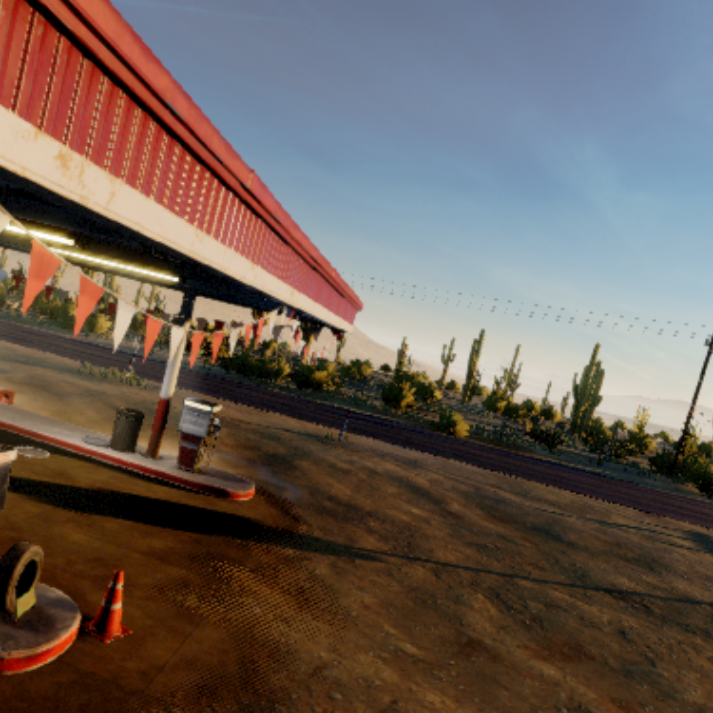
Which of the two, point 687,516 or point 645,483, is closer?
point 687,516

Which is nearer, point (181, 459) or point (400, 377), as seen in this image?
point (181, 459)

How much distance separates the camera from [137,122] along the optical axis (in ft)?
10.1

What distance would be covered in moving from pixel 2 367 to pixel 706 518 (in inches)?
1017

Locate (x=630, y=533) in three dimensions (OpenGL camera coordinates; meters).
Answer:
(7.62, -5.09, -18.25)

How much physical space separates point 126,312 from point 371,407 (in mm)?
31538

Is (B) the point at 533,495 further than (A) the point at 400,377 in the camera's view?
No

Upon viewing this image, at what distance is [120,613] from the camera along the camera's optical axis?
6309 mm

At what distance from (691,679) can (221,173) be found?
32.6 ft

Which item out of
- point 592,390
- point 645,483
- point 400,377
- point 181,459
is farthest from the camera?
point 400,377

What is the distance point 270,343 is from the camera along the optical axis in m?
77.2

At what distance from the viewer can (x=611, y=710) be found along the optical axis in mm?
7923

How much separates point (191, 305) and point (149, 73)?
10.5 meters

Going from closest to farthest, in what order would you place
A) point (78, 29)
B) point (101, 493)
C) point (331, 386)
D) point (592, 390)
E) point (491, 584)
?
point (78, 29)
point (101, 493)
point (491, 584)
point (331, 386)
point (592, 390)

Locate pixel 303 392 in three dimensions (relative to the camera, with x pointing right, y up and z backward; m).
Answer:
(-3.25, -2.17, -34.81)

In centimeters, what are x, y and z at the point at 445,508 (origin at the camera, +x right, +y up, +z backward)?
(222, -401, -1612)

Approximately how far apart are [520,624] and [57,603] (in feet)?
23.3

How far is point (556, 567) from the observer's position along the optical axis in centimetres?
1352

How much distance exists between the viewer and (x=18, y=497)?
9166mm

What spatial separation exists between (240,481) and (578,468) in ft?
72.8

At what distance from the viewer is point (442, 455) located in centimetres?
2333

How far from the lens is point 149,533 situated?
30.5 ft

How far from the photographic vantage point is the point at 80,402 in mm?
17277
